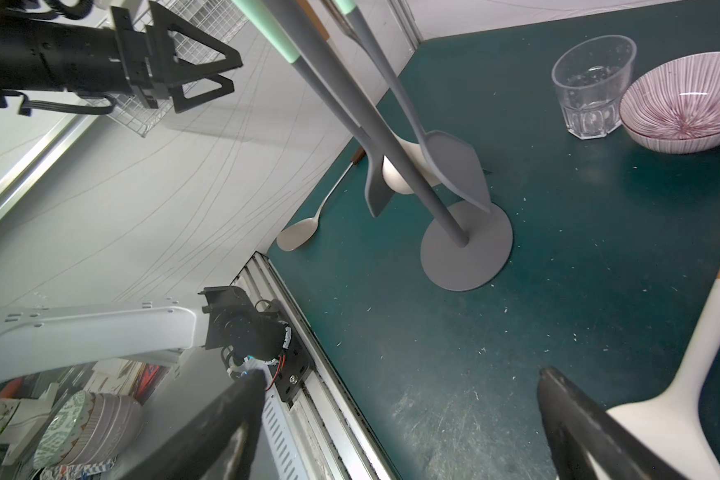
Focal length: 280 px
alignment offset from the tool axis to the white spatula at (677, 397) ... Right 22.3 centimeters and down 12.7 centimeters.
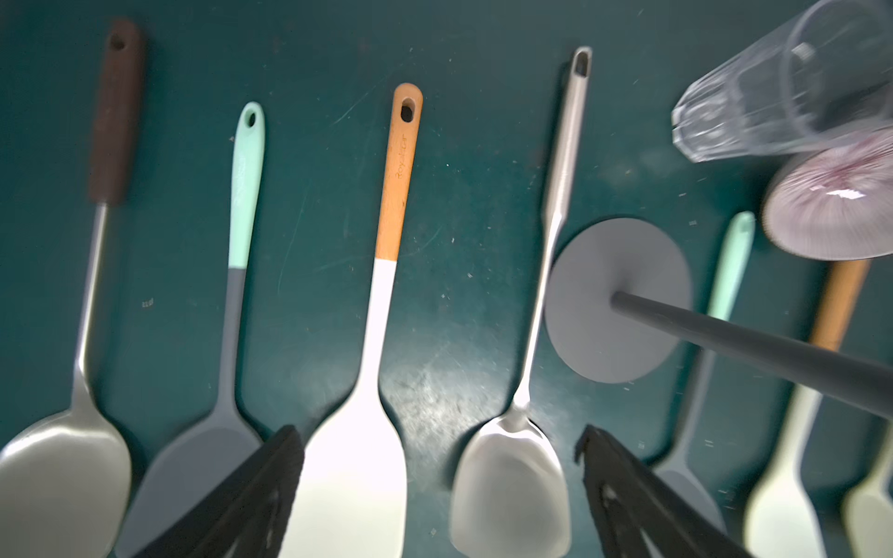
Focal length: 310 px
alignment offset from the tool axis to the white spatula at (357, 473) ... Left 7.0 centimeters and down 17.1 centimeters.
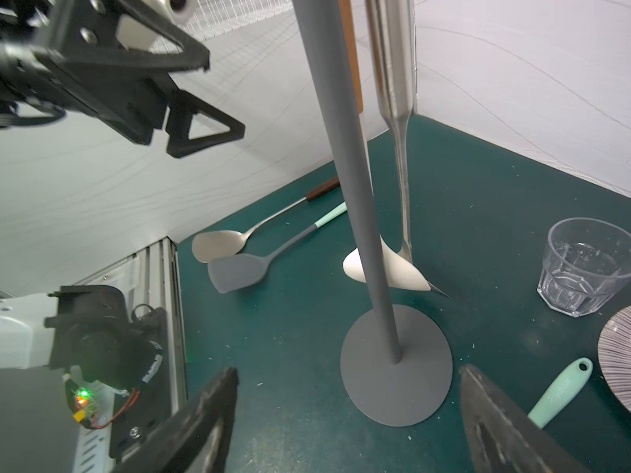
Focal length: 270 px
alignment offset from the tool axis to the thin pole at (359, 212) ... Right 0.9 centimeters and up 1.8 centimeters.
